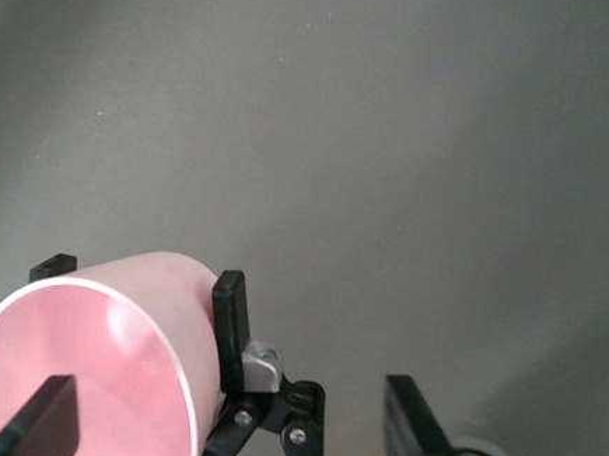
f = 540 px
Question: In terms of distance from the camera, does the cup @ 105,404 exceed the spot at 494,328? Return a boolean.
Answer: False

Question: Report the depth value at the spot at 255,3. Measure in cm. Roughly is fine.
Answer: 51 centimetres

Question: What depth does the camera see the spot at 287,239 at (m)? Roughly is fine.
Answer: 0.63 metres

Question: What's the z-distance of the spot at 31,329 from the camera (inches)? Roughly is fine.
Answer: 7 inches

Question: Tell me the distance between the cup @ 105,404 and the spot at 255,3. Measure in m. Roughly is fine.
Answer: 0.41 metres

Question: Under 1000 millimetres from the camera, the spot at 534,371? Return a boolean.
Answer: True

